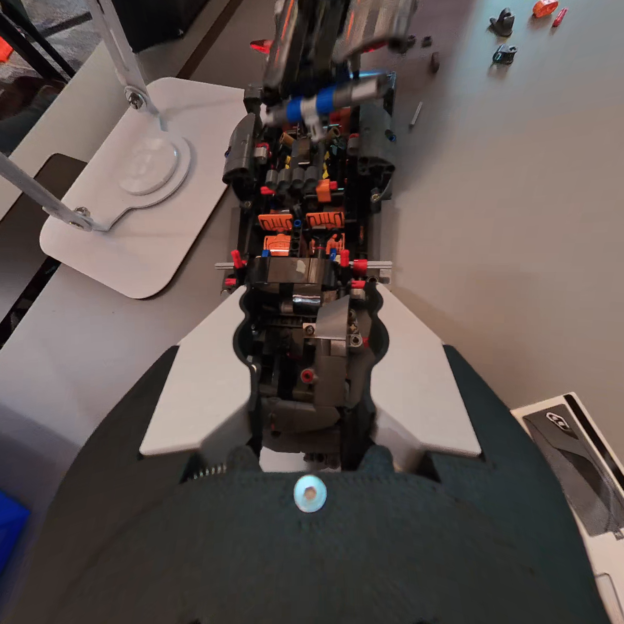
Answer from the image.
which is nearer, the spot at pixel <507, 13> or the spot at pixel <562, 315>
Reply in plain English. The nearer to the camera, of the spot at pixel <507, 13> and the spot at pixel <562, 315>, is the spot at pixel <562, 315>.
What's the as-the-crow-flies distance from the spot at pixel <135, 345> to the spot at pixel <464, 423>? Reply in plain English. The distance from the spot at pixel <135, 345> to the spot at pixel <464, 423> is 0.225 meters.
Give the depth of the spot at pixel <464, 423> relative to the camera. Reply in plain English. From the lens, the spot at pixel <464, 423> is about 0.065 meters away.
